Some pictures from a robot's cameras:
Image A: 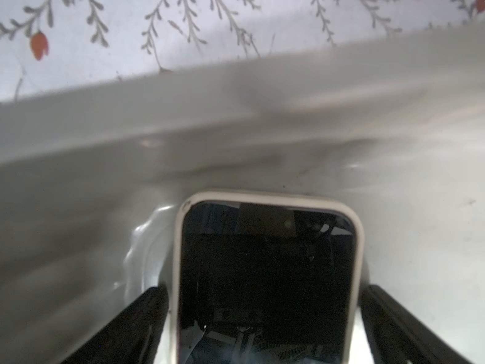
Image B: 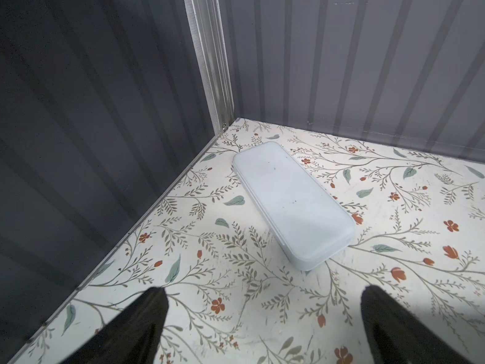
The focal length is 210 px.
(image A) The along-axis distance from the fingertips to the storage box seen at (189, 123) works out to 30 mm.
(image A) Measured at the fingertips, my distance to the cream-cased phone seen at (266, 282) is 11 mm.
